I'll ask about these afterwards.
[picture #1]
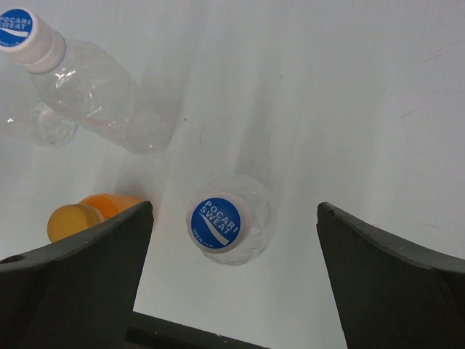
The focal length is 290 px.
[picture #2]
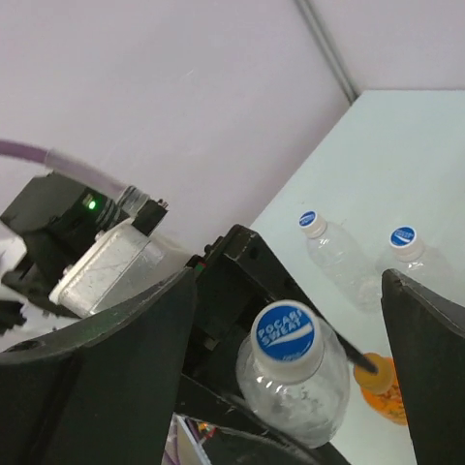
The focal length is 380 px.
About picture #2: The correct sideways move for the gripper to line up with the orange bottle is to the right.
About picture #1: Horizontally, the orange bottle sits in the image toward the left.
